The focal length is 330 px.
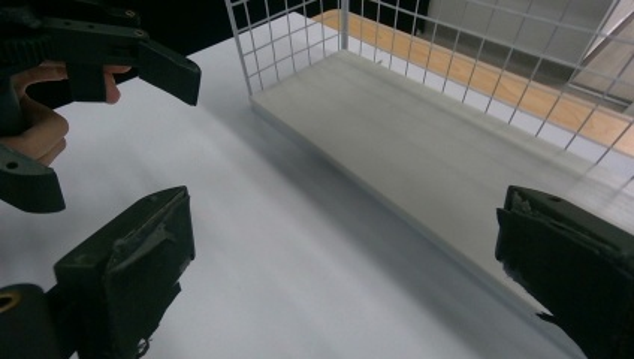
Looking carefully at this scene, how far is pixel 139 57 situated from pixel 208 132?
7.09 inches

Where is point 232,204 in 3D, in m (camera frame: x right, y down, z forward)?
(-0.076, 0.023, 0.293)

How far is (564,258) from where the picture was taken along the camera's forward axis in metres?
0.069

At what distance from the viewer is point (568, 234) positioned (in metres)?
0.068

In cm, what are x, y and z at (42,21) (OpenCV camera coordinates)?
(-13.6, -7.8, 16.1)

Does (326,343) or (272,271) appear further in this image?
(272,271)

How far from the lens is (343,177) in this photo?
307mm

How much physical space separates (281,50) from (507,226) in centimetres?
44.0

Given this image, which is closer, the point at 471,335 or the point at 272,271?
the point at 471,335

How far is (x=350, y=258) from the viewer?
0.252 m

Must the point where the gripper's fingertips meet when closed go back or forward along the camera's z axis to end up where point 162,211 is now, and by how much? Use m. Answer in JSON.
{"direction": "back", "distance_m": 0.039}

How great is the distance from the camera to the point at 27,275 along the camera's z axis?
257 mm

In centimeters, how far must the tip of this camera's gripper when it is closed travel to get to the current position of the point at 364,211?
17.2

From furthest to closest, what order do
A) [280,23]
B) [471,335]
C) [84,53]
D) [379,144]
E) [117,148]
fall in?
1. [280,23]
2. [117,148]
3. [379,144]
4. [471,335]
5. [84,53]

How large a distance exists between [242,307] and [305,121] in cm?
19.1

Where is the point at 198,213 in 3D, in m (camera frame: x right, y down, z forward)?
(-0.106, 0.030, 0.290)

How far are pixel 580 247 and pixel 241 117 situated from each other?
352 millimetres

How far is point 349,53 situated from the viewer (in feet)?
1.408

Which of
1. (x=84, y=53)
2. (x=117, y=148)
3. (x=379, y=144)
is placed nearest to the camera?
(x=84, y=53)

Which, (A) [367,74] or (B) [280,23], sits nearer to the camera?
(A) [367,74]

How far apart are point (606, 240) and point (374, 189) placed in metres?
0.213

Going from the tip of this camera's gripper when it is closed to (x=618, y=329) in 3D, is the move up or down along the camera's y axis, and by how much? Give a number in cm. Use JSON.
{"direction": "down", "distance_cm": 2.1}

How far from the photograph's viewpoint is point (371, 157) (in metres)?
0.298

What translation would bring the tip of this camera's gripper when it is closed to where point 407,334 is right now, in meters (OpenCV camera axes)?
(0.051, 0.095, 0.100)

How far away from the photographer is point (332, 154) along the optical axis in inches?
12.00

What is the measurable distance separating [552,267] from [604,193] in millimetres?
253

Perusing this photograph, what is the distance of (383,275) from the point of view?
0.240 meters
